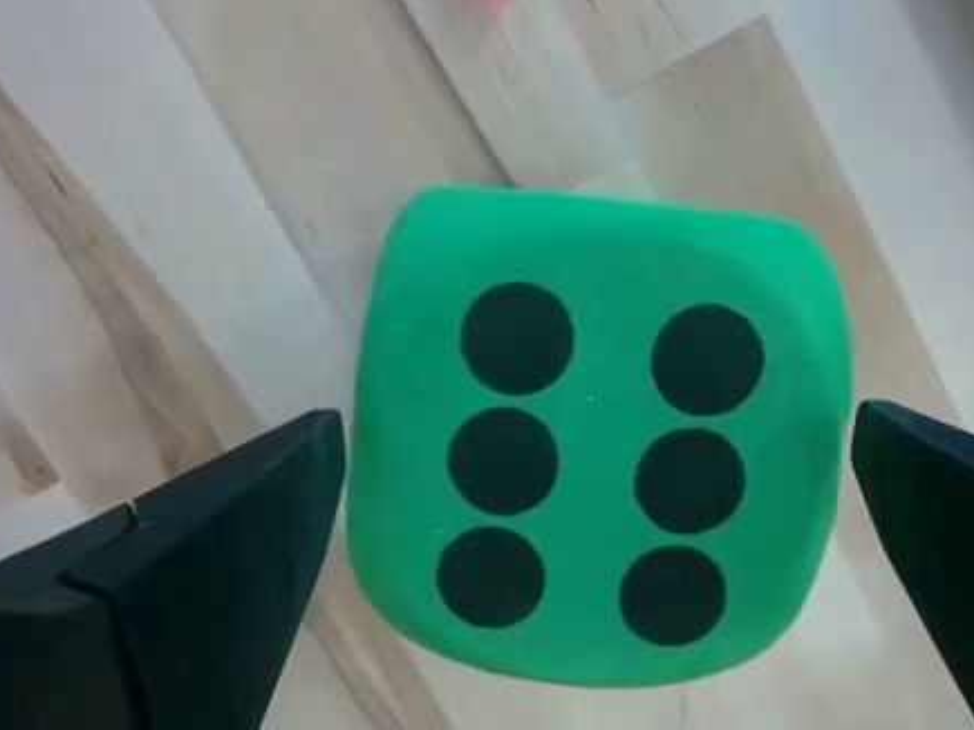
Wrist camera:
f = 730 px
TCP vertical move in camera frame for the green die at <603, 375>: up
the green die at <603, 375> distance from lens (inches): 4.2
